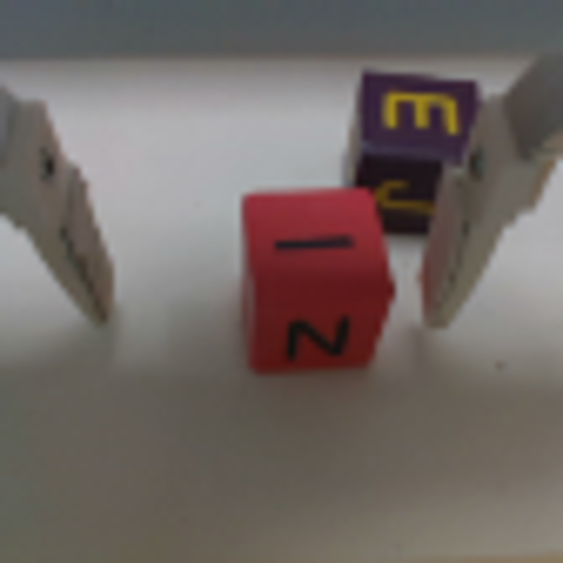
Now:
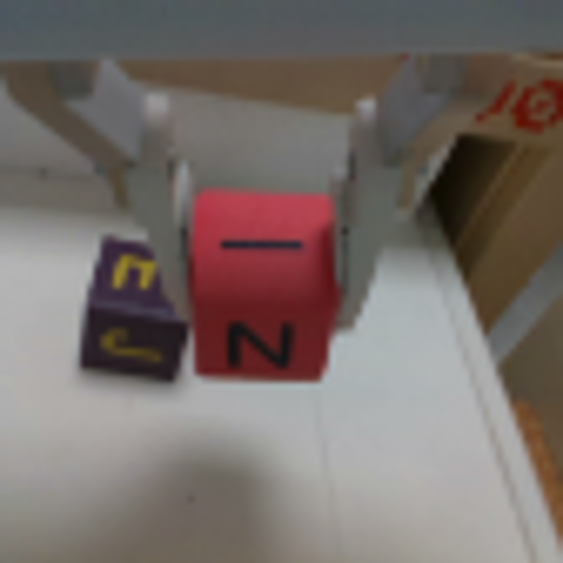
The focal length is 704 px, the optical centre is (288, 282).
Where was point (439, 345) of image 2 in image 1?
out of view
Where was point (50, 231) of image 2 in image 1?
[280, 80]
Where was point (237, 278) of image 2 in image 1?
out of view
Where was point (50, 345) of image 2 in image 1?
hidden
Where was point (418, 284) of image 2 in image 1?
out of view
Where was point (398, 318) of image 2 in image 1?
out of view
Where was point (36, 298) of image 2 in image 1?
[282, 155]
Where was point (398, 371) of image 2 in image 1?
out of view
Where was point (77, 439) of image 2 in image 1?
hidden
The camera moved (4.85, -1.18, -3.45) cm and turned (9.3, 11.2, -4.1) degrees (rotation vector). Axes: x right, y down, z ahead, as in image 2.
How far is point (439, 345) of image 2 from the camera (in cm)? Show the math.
Match in image 1: out of view, so can't triangulate
Depth ≈ 30.7 cm
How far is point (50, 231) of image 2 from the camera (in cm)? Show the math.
Match in image 1: (280, 80)
Lens distortion: small
Without the rotation = (280, 80) rotated by (-9.3, -11.2, 4.1) degrees = (153, 192)
Shift in x = 153 − 50 = 103 px
Pixels from centre = 153 − 288 = -135 px
Depth = (focal length × move right − pixels from centre × move ahead) ÷ shift = (704 × 4.85 − (-135) × (-3.45)) ÷ 103 = (3414.4 − 465.75) ÷ 103 = 2948.65 ÷ 103 = 28.6 cm
